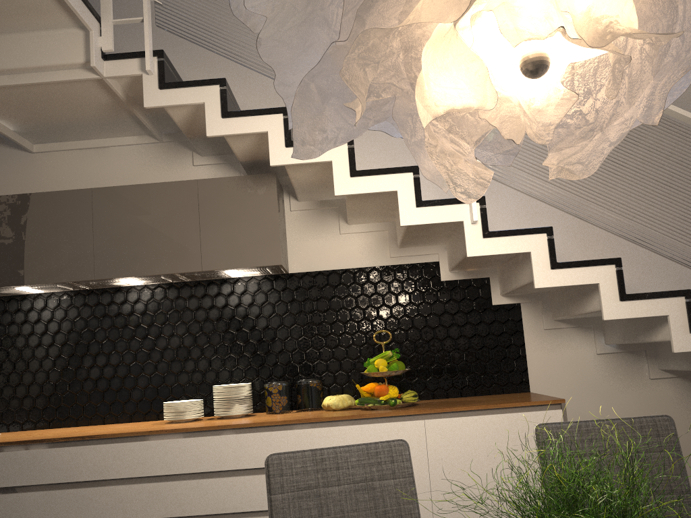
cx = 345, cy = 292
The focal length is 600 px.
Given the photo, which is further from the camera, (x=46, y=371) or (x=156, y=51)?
(x=46, y=371)

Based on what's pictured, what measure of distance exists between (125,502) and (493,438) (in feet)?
6.03

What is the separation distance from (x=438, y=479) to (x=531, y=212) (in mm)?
1737

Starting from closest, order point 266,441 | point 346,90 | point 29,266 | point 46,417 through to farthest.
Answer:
point 346,90 < point 266,441 < point 29,266 < point 46,417

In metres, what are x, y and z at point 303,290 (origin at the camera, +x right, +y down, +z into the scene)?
(-0.25, -0.01, 3.64)

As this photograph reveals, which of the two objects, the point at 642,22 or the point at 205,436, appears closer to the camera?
the point at 642,22

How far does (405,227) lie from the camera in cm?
308

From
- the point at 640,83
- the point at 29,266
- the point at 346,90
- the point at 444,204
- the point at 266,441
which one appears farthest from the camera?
the point at 29,266

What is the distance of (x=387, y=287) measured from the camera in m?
3.63

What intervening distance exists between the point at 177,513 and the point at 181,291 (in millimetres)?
1319

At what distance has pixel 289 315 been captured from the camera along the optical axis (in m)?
3.62

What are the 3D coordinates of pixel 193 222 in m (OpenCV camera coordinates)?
(-0.85, -0.39, 3.35)

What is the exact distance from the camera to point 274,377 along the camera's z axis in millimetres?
3585

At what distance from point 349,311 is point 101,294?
1.53 m

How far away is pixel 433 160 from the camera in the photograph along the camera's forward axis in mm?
1176

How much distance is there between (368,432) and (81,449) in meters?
1.43

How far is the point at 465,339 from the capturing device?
3.58 m

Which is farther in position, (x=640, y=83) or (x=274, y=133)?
(x=274, y=133)

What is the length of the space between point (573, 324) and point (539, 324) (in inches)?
7.7

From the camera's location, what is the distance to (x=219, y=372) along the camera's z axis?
3596 millimetres

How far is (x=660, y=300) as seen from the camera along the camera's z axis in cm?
271

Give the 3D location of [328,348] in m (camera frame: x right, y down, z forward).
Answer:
(-0.10, 0.34, 3.60)

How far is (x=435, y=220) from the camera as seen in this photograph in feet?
9.11
